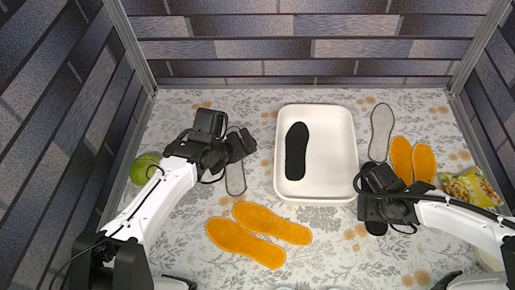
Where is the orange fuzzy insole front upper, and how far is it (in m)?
(253, 218), 0.901 m
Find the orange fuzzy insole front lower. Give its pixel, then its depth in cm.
(226, 234), 87.2 cm
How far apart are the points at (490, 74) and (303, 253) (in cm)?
84.7
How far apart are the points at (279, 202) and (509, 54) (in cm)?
83.3
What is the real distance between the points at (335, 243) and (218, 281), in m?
0.318
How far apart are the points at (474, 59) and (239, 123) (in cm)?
87.4
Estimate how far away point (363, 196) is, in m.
0.841
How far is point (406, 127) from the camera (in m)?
1.122
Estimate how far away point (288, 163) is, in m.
1.007
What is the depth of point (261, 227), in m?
0.884
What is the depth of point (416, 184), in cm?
67.2
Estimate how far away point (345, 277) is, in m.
0.811
